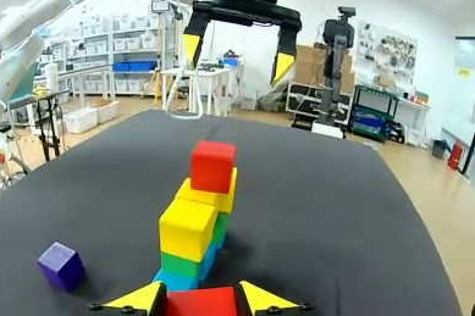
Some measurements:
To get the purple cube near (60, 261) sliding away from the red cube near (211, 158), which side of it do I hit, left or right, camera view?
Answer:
right
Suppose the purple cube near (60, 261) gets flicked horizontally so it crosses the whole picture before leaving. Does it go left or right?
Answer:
right
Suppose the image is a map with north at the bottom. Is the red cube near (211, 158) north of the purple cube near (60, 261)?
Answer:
no
